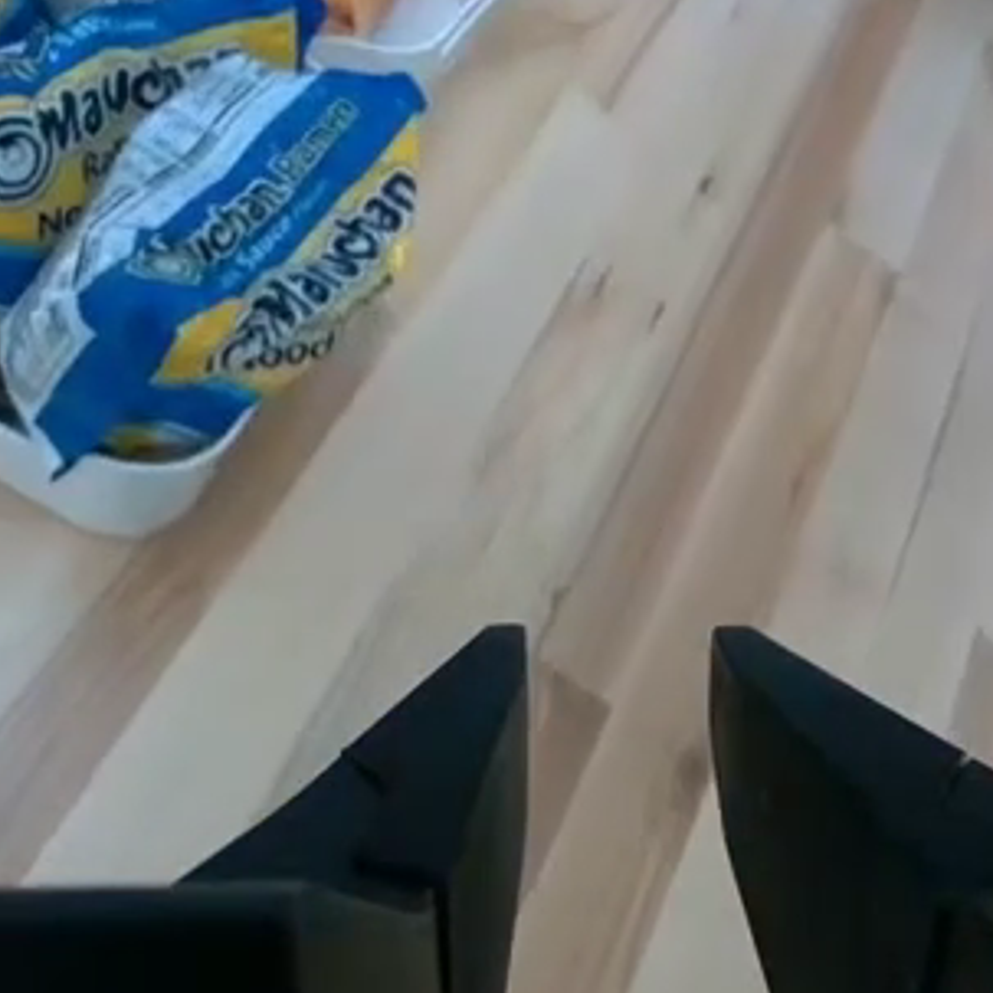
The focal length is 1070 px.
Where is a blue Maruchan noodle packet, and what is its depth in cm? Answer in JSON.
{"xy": [237, 240], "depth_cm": 25.6}
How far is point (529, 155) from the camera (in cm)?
44.3
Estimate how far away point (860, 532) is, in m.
0.437
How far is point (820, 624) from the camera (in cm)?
41.3
